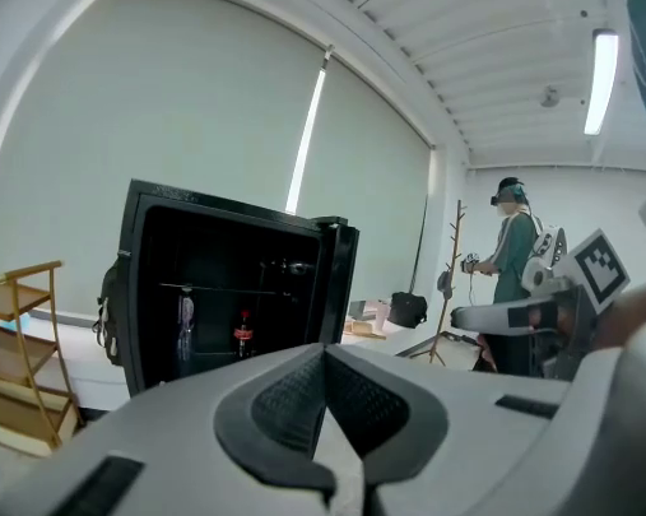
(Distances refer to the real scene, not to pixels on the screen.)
how far between the spot at (305, 97) and the spot at (187, 273) 129 cm
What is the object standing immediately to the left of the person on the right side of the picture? A wooden coat rack
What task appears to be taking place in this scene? A person wearing a headset appears to be operating a robot in front of an open black cabinet containing bottles.
how far away is the spot at (430, 196) from the camera in this shot 217 cm
How far from the point @ (244, 333) is the spot at (173, 190)? 48 cm
Estimate how far from the lens the point @ (244, 333) is. 57 cm
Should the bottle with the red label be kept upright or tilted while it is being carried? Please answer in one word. Upright
